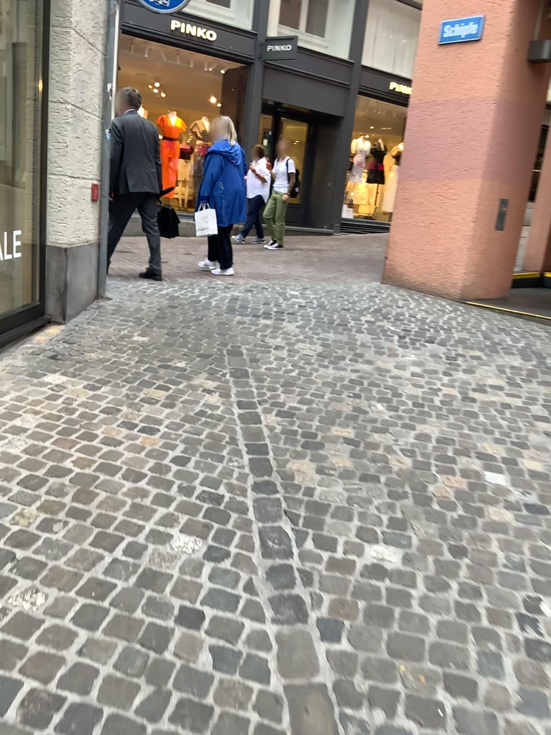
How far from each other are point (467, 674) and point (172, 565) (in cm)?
93

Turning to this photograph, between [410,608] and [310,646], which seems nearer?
[310,646]

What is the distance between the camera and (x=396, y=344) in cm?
447

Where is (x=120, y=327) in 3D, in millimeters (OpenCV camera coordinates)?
(-1079, -225, 4309)

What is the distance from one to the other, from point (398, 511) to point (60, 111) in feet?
10.6

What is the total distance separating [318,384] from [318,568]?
1.68 metres

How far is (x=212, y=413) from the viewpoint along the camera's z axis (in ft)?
10.4

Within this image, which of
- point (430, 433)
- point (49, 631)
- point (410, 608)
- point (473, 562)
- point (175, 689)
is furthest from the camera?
point (430, 433)

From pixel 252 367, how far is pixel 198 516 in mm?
1675

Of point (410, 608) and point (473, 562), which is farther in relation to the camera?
point (473, 562)

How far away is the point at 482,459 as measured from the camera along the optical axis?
9.54 feet

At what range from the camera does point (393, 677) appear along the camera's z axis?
1.67m

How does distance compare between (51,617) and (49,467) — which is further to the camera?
(49,467)

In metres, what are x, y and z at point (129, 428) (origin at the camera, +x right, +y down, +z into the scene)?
(-0.68, 0.32, 2.86)

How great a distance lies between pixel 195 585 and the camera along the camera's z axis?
75.6 inches

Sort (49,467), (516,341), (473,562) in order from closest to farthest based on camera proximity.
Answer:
(473,562), (49,467), (516,341)

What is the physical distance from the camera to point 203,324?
462 centimetres

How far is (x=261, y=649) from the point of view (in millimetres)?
1720

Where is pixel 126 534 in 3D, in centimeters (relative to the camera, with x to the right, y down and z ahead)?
(-51, 60, 210)

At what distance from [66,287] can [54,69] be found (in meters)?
1.38

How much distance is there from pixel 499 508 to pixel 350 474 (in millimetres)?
627

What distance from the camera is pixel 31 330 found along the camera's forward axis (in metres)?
4.06

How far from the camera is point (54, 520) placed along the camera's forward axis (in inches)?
82.8
